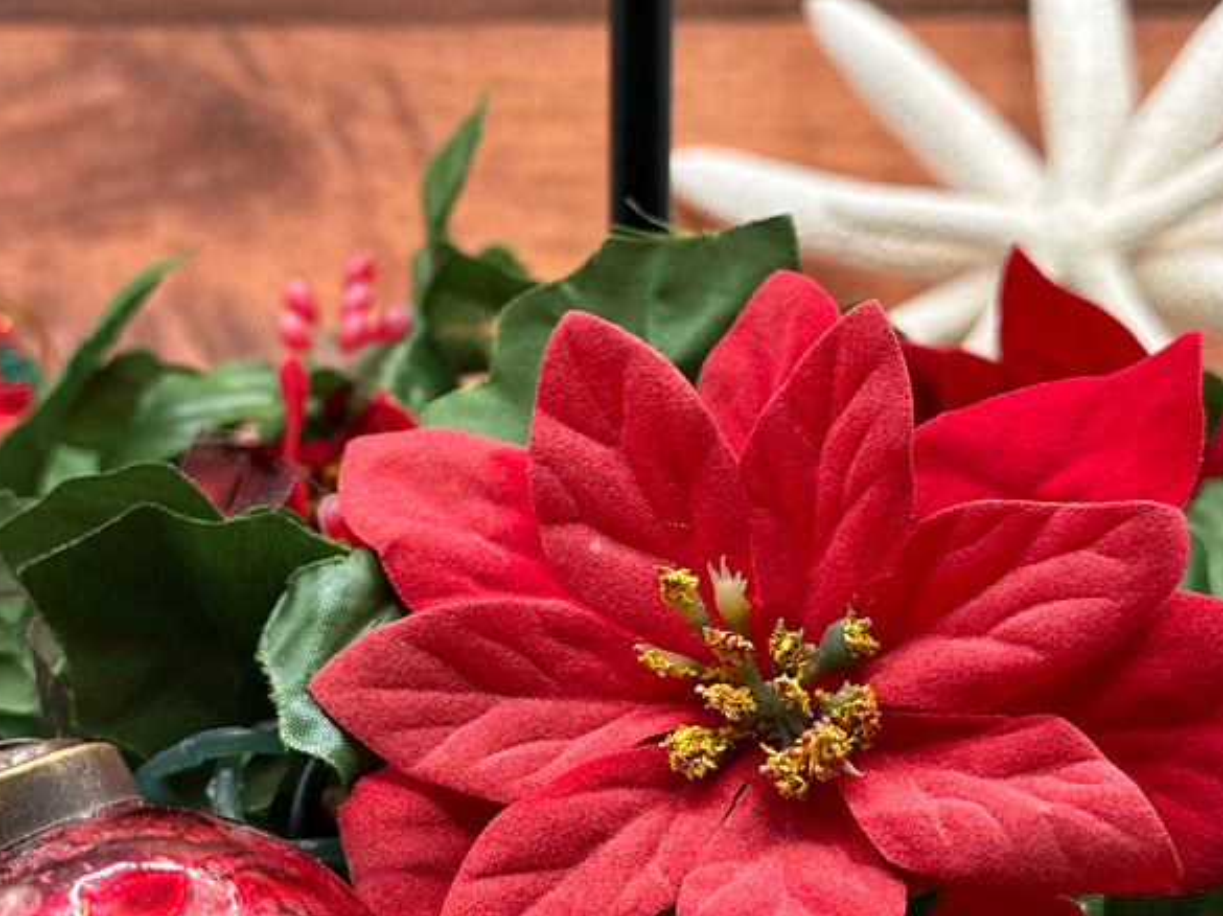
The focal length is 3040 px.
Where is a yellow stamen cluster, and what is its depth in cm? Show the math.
Position in the image: (759, 701)
Edge pixels: (659, 590), (856, 751)
Span in the image = sqrt((856 - 659)^2 + (751 - 590)^2) = 254 px
True span ≈ 3.2 cm
Distance = focal length * true span / span in the image = 3040 * 3.2 / 254 = 38.3 cm
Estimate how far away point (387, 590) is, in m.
0.403
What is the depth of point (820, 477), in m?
0.377
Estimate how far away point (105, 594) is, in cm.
40.2
